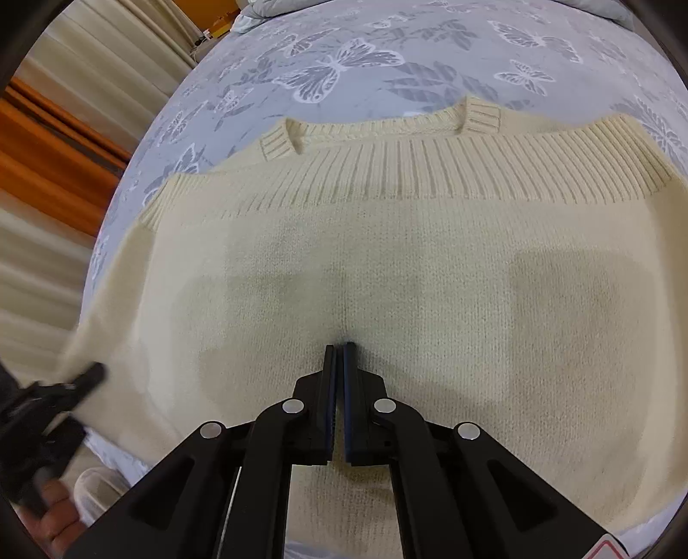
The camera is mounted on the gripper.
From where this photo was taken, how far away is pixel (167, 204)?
20.6 cm
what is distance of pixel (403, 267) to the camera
11.9 cm
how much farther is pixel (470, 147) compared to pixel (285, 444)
7.1 cm
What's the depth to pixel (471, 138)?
13.5 cm
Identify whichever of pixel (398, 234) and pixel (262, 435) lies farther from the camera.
Pixel (398, 234)
